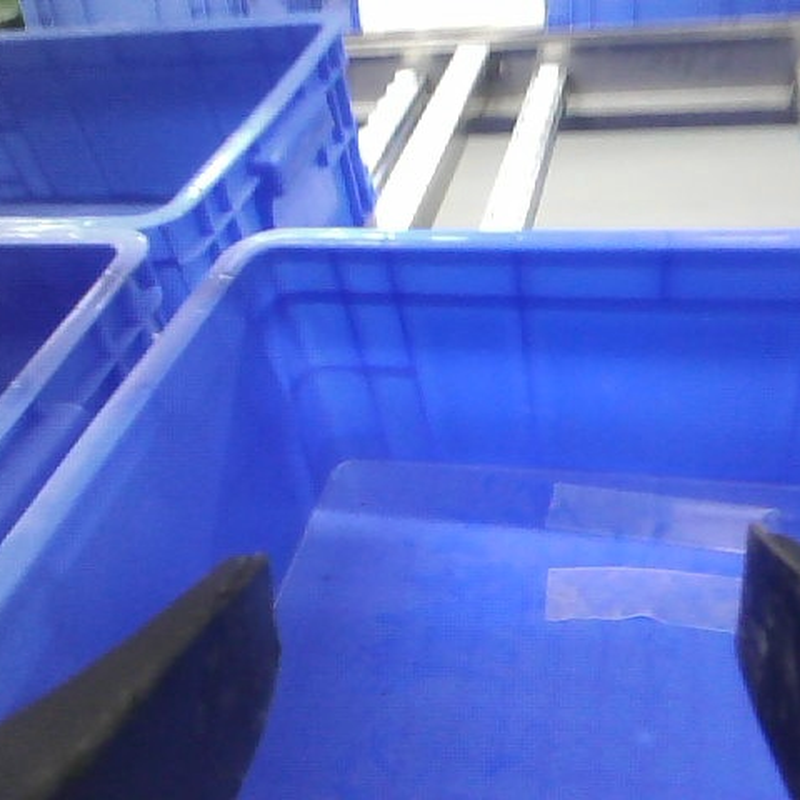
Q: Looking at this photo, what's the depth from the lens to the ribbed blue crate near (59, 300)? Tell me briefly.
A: Estimated at 46.7 cm.
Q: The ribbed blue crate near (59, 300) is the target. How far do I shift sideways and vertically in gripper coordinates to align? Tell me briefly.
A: The gripper should go 24.9 cm left and 5.1 cm down.
